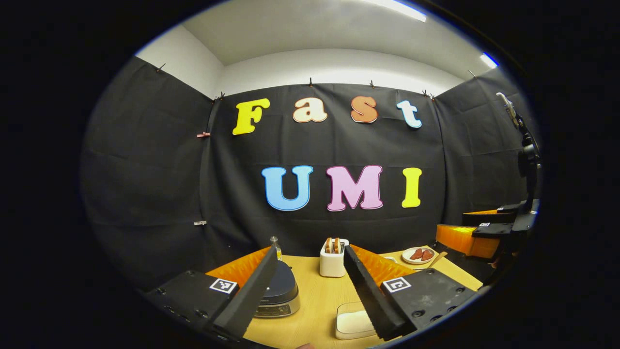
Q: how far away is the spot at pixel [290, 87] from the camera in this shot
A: 107.2 centimeters.
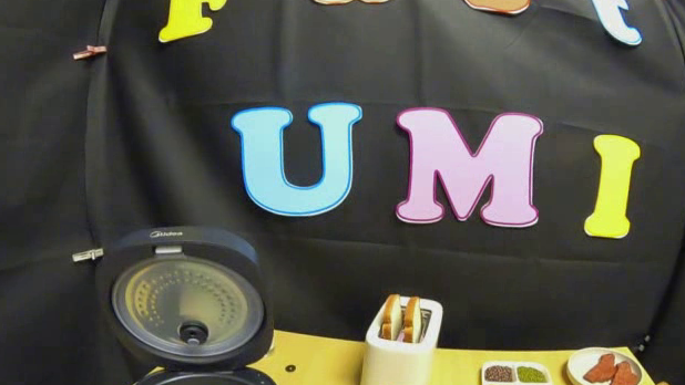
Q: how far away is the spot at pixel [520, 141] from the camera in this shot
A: 79.9 centimeters.
